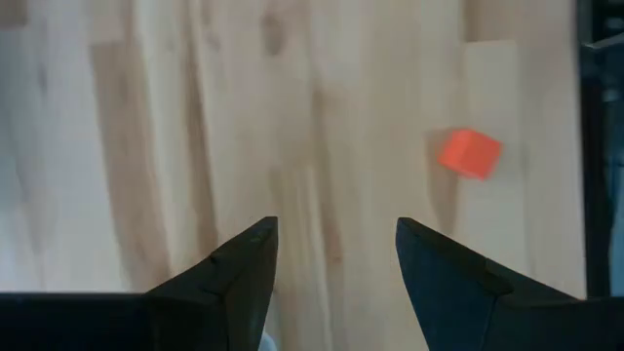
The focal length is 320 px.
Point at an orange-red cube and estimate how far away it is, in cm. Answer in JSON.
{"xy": [471, 152], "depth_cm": 24.2}
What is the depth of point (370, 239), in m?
0.270
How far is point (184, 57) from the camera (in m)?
0.256
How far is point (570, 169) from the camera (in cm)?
26.8
